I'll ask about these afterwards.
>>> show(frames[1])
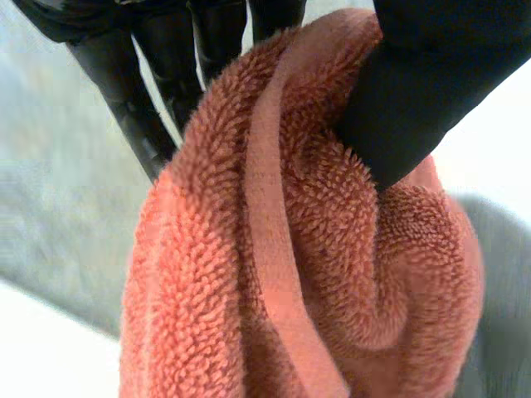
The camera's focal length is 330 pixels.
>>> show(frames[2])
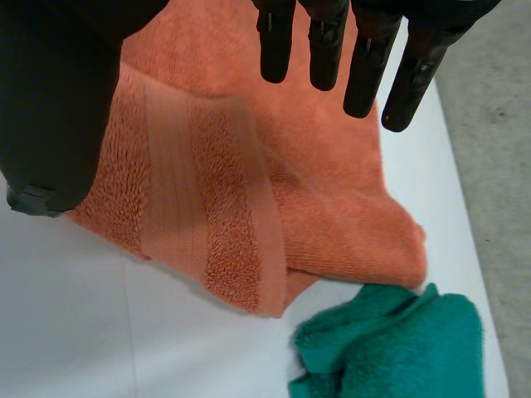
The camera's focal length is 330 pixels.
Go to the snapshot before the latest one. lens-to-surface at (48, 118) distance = 44.7 centimeters
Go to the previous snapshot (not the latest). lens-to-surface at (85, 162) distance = 46.4 centimeters
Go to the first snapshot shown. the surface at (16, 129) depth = 43.9 centimeters
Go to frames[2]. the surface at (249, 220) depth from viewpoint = 19.5 centimeters
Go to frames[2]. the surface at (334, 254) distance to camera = 24.9 centimeters
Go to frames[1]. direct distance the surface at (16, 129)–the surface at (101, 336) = 30.9 centimeters
